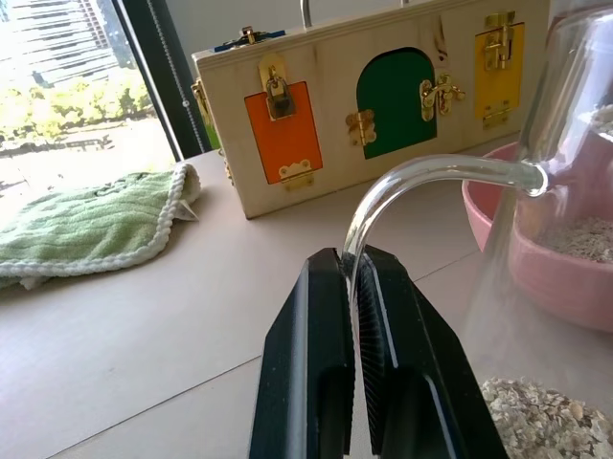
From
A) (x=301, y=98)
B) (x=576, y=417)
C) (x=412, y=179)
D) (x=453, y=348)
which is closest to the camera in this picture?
(x=453, y=348)

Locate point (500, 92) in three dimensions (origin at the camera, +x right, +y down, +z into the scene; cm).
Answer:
(17.1, -12.4, 32.6)

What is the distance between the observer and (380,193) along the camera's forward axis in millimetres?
86

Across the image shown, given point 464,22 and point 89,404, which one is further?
point 464,22

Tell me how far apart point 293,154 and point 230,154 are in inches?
1.90

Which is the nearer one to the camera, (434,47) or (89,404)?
(89,404)

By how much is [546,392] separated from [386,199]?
0.096 m

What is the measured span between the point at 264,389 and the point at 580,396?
0.401 feet

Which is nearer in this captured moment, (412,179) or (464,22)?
(412,179)

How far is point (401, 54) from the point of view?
28.2 cm

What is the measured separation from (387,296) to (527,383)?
92 millimetres

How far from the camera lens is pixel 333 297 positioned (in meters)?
0.072

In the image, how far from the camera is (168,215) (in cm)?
30.7

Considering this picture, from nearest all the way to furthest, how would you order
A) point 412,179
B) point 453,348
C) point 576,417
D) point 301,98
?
1. point 453,348
2. point 412,179
3. point 576,417
4. point 301,98

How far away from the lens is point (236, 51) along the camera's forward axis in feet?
0.807

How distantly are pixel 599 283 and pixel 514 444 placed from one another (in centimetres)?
6.8

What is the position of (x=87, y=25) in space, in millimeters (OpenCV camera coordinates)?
(-479, -459, 814)

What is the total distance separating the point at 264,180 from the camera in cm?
29.6

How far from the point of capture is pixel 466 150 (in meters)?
0.340

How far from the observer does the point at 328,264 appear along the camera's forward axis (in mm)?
82

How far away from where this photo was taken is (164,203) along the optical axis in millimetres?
316

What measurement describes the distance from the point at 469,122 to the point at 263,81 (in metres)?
0.189

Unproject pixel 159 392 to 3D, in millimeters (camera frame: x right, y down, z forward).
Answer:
(-68, 75, 175)
